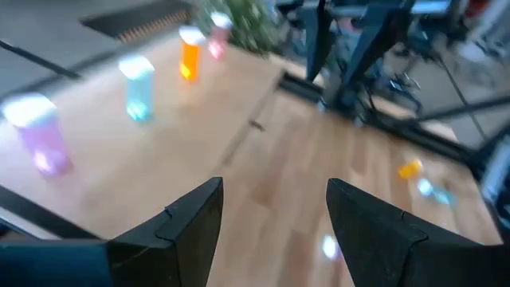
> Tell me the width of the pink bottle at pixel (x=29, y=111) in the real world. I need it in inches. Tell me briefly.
The pink bottle at pixel (x=29, y=111): about 1.1 inches.
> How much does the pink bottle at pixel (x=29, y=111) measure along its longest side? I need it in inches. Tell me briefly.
Roughly 2.6 inches at its longest.
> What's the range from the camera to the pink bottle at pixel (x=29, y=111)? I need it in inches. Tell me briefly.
Approximately 6.9 inches.
